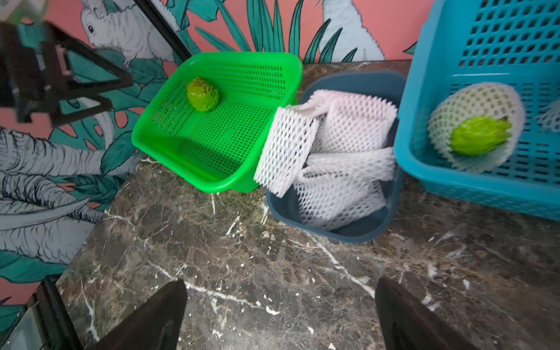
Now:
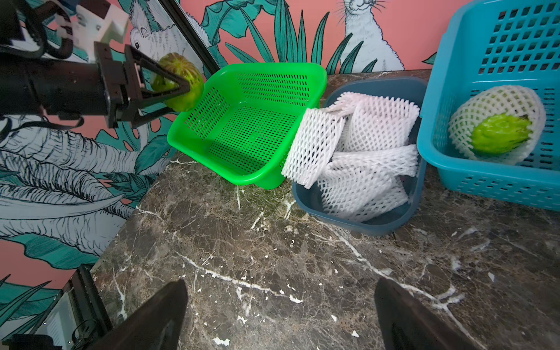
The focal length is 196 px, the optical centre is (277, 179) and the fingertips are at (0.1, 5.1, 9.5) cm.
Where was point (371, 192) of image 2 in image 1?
[347, 199]
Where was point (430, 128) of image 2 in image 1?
[407, 132]
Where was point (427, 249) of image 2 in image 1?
[404, 256]
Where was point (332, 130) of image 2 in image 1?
[304, 133]
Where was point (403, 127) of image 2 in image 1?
[380, 129]
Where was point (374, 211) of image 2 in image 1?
[352, 216]
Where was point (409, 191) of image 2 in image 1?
[387, 194]
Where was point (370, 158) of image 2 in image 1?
[346, 162]
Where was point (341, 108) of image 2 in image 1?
[315, 108]
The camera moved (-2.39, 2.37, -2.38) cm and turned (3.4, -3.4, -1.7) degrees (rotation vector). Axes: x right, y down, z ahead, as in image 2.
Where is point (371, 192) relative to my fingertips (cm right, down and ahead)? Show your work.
Same point in image 1: (347, 199)
Lens distortion: small
Corrected for the turn = (347, 199) rotated by (-3.4, 3.4, 1.7) degrees = (360, 214)
Disparity in y = 214 - 192 = 22 px
Pixels from centre = 214 - 179 = 35 px
Depth = (focal length * move down - pixels from centre * move ahead) / disparity = (196 * 2.37 - 35 * (-2.38)) / 22 = (464.52 - (-83.3)) / 22 = 547.82 / 22 = 24.9 cm
Right of the camera: about 11.9 cm
Down from the camera: about 1.4 cm
From the fingertips = (right, down, depth) - fingertips = (11.9, 1.4, 24.9) - (0.1, 5.1, 9.5) = (11.8, -3.7, 15.4) cm
Would the fingertips close on that exact spot? no
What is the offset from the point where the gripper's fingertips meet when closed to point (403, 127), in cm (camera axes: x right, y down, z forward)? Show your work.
Same point in image 1: (380, 129)
Lens distortion: small
Corrected for the turn = (380, 129) rotated by (-3.4, 3.4, 1.7) degrees = (395, 143)
Disparity in y = 143 - 127 = 16 px
Pixels from centre = 143 - 179 = -36 px
Depth = (focal length * move down - pixels from centre * move ahead) / disparity = (196 * 2.37 - (-36) * (-2.38)) / 16 = (464.52 - 85.68) / 16 = 378.84 / 16 = 23.7 cm
Right of the camera: about 15.3 cm
Down from the camera: about -5.9 cm
From the fingertips = (right, down, depth) - fingertips = (15.3, -5.9, 23.7) - (0.1, 5.1, 9.5) = (15.2, -11.0, 14.2) cm
Would the fingertips close on that exact spot? no
